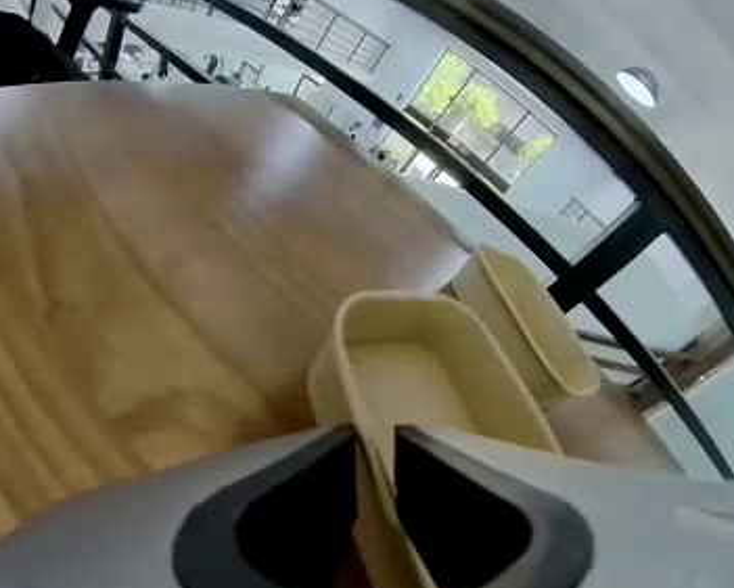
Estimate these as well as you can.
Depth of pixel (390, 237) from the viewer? It's about 29cm away.
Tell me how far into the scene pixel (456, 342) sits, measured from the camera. 18cm.
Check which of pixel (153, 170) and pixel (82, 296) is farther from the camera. The more distant is pixel (153, 170).
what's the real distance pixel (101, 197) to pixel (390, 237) 23cm or so.
